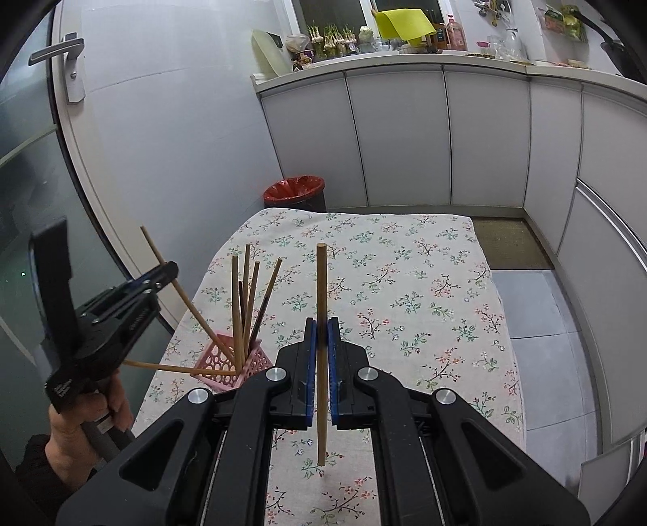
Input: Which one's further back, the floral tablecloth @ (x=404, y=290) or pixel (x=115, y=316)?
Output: The floral tablecloth @ (x=404, y=290).
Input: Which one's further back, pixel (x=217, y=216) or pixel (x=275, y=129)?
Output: Pixel (x=275, y=129).
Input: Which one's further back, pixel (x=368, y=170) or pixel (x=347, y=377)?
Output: Pixel (x=368, y=170).
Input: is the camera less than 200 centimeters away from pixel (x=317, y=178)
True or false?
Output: True.
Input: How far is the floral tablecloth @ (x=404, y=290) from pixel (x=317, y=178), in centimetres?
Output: 75.3 centimeters.
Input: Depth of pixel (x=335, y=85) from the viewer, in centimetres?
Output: 82.8 centimeters.
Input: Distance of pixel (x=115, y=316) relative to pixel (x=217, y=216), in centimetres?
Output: 71.6 centimeters.
